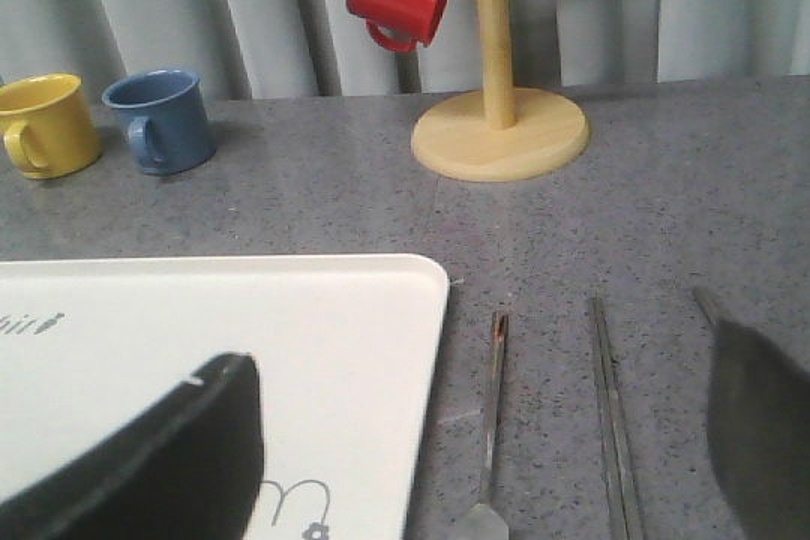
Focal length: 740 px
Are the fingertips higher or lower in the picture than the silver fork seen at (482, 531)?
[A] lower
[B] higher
[B] higher
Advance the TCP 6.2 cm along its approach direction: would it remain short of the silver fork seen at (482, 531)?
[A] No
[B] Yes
[B] Yes
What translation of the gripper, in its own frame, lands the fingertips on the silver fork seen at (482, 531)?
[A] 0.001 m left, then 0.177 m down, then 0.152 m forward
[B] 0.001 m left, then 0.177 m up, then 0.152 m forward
[A] 0.001 m left, then 0.177 m down, then 0.152 m forward
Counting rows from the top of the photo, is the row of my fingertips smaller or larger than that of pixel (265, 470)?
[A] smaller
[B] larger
[A] smaller
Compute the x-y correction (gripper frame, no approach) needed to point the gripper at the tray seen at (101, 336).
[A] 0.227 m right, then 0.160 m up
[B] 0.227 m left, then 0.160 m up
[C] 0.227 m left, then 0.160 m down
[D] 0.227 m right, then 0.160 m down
[C] 0.227 m left, then 0.160 m down
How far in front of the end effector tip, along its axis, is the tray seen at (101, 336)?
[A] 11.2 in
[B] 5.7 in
[A] 11.2 in
